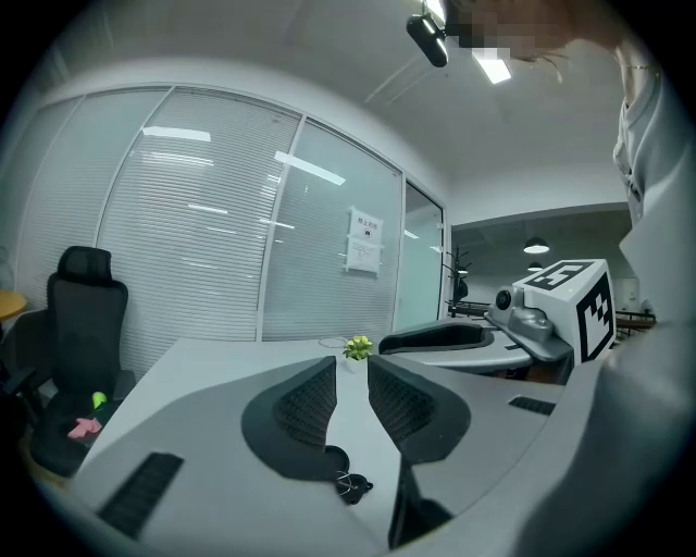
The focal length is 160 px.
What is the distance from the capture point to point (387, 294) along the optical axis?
137.0 cm

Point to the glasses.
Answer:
(348,480)

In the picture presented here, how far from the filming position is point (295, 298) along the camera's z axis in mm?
960

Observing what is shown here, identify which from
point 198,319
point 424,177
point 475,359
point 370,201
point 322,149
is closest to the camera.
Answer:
point 475,359

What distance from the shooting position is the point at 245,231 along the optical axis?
0.800 m

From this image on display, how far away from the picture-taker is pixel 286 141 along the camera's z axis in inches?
35.00

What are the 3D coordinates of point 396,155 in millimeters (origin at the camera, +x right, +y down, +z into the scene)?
(502, -1292, 1456)

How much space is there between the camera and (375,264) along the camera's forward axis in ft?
4.233

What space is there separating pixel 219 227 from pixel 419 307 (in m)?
1.864

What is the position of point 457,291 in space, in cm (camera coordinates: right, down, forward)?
(128.2, 15.8, 173.0)

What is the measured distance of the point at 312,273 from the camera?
1.018 meters

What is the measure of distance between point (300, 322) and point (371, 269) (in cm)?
65.3

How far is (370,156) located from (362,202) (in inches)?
20.21

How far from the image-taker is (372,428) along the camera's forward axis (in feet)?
1.122

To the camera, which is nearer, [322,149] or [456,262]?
[322,149]

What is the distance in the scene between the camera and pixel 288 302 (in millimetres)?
938

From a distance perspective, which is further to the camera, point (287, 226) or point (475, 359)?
point (287, 226)

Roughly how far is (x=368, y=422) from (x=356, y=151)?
1.687 metres
